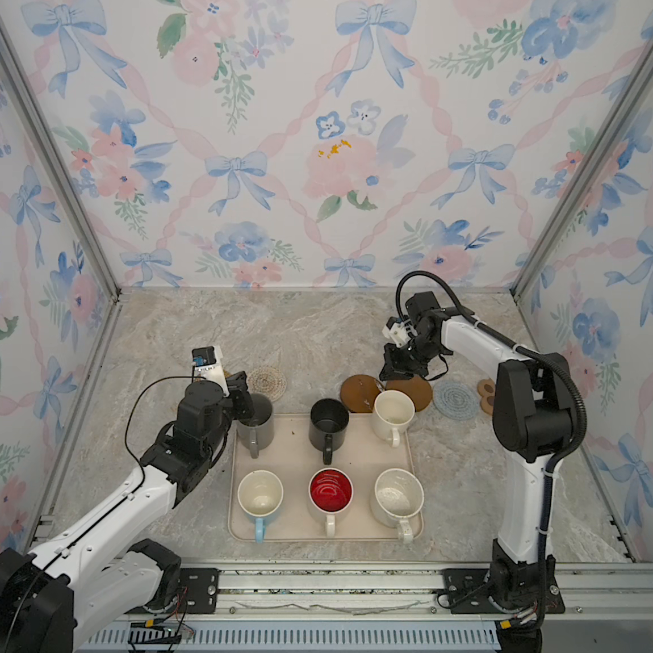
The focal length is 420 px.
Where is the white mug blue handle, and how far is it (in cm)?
(260, 494), 84.4 cm
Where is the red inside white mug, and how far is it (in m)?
(331, 489), 0.854 m
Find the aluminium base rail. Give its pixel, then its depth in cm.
(280, 608), 74.4 cm
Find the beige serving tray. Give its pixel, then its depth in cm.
(364, 455), 91.8 cm
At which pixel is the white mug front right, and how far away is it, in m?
(398, 494), 0.853 m
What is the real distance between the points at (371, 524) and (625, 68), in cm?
100.3
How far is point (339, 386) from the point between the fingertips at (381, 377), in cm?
10.2
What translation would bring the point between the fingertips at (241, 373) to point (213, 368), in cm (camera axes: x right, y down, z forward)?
-3.6, -2.0, -10.8
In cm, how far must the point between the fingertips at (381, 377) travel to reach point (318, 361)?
16.5
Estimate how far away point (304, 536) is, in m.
0.81
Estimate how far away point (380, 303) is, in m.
1.21
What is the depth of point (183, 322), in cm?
116.1
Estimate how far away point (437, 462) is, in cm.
91.3
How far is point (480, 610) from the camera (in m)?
0.73
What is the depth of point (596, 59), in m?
0.81
